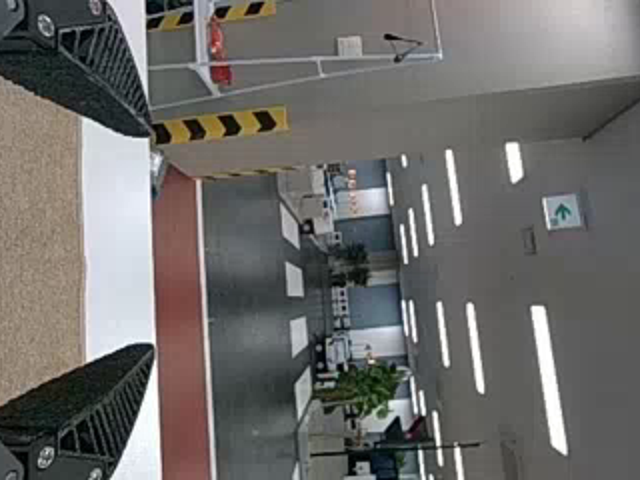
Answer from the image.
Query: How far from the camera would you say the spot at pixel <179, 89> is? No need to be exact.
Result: around 228 centimetres
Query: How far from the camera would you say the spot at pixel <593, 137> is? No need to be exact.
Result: around 281 centimetres
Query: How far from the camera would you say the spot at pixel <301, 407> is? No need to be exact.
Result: around 689 centimetres
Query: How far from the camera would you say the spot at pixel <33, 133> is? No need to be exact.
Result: around 37 centimetres
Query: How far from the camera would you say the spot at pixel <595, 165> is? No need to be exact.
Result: around 282 centimetres
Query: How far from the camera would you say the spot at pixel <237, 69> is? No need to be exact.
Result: around 228 centimetres
